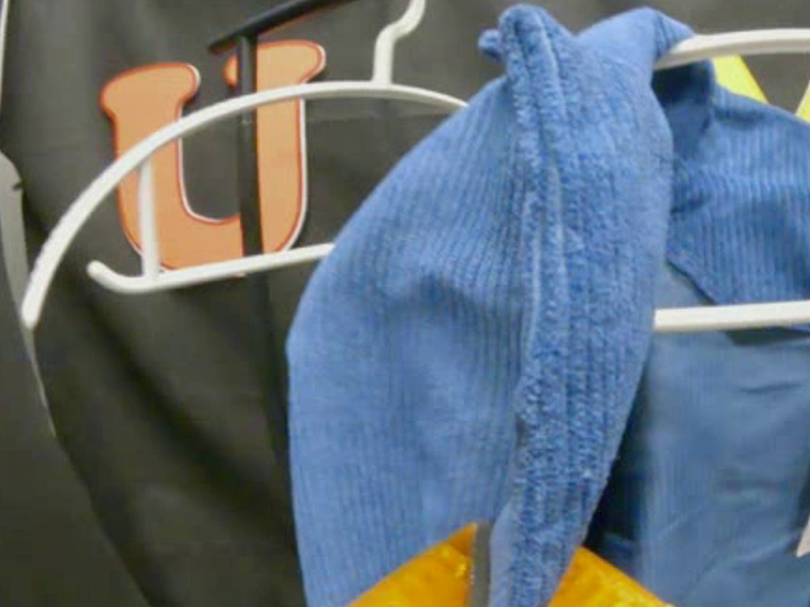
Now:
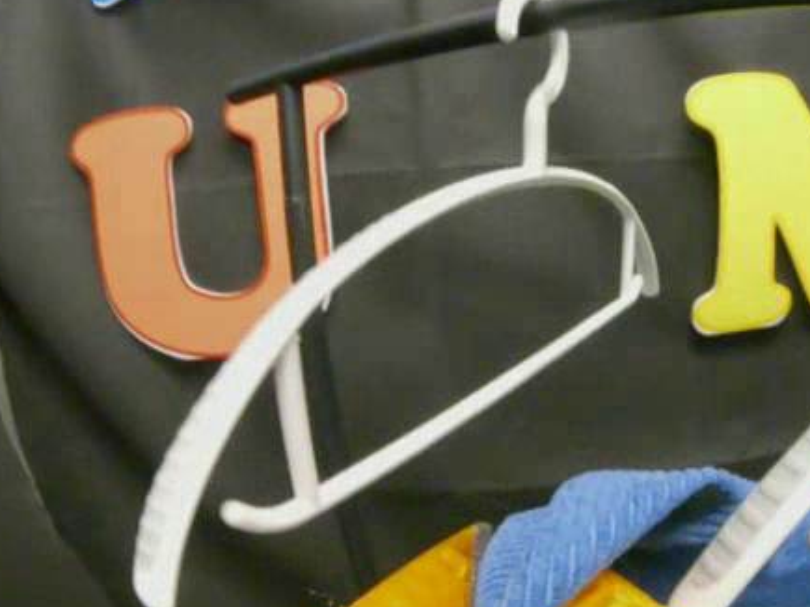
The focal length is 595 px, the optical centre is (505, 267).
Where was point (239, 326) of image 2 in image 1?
[225, 248]
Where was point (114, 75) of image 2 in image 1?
[139, 37]
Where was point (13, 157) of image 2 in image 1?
[53, 104]
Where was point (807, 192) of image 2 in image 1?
hidden
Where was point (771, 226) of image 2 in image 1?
hidden
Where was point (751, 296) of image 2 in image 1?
hidden
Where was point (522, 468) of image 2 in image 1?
hidden
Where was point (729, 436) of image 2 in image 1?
hidden
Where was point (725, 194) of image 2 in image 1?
hidden
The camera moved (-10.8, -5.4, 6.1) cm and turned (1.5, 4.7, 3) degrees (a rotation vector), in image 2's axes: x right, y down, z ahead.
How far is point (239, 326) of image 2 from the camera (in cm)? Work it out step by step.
Match in image 1: (225, 248)
Lens distortion: too large to triangulate
Depth by eye ~ 51.2 cm
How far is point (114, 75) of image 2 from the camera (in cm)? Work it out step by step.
Match in image 1: (139, 37)
Lens distortion: too large to triangulate
Depth by eye ~ 48.3 cm
